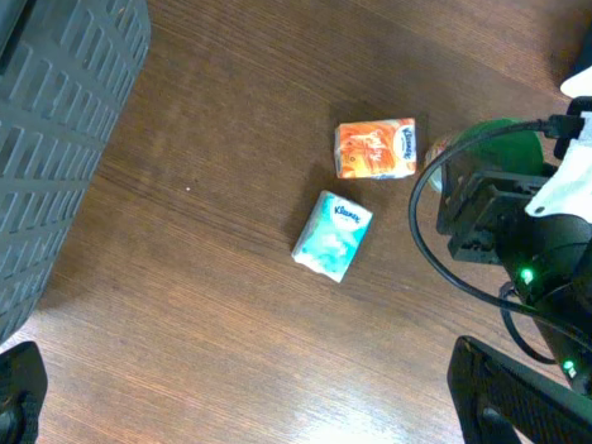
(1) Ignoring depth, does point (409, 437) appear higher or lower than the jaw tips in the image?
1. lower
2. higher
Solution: 1
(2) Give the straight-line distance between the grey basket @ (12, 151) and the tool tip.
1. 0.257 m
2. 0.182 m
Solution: 2
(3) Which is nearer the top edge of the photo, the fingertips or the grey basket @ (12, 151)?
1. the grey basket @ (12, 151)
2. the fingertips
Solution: 1
